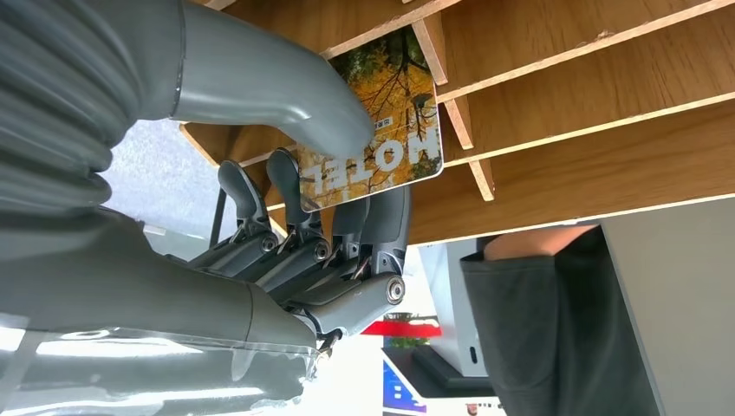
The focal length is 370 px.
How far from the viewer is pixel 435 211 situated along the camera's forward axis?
16.9 cm

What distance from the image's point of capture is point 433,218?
0.168 metres

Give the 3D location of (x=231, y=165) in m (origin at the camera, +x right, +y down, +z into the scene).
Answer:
(-0.056, -0.019, 0.154)

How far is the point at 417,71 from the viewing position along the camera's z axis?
0.123 metres

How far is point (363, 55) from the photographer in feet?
0.439

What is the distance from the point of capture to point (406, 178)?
0.393ft

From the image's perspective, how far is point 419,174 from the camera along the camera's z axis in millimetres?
118

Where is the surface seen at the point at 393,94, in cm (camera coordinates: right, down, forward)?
(0.9, -4.0, 12.7)

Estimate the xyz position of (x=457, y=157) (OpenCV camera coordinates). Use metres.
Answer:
(0.032, -0.020, 0.133)

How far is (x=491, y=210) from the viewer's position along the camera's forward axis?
15.5 cm

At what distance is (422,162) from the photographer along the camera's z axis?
11.8 centimetres

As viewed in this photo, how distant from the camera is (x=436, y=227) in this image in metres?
0.166
